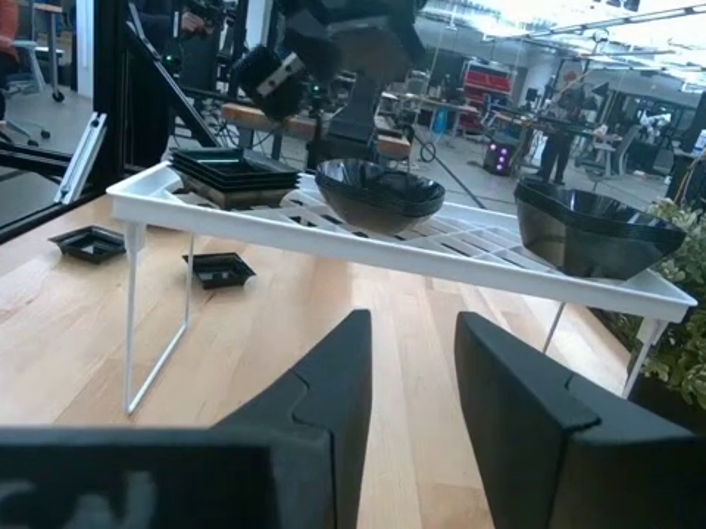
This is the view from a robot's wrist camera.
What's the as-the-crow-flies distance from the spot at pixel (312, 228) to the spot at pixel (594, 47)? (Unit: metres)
Just about 4.47 m.
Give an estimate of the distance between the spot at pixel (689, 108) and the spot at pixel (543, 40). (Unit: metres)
That's roughly 1.35 m.
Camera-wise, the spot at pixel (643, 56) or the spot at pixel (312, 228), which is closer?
The spot at pixel (312, 228) is closer to the camera.
